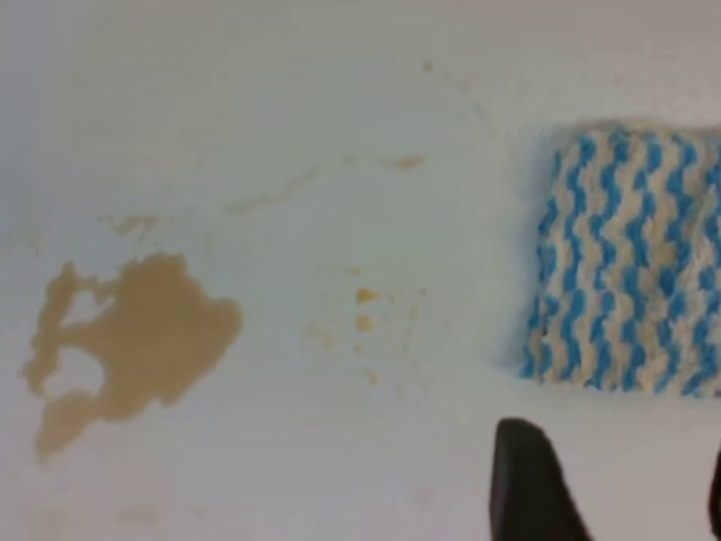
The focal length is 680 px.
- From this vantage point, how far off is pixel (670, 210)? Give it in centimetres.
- 28.6 cm
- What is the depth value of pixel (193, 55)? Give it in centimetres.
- 38.1 cm
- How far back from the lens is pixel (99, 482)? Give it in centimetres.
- 36.0 cm
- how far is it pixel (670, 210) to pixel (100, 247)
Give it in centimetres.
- 28.6 cm
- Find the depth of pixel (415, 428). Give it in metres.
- 0.313 m
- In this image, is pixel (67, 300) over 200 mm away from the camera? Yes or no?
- Yes
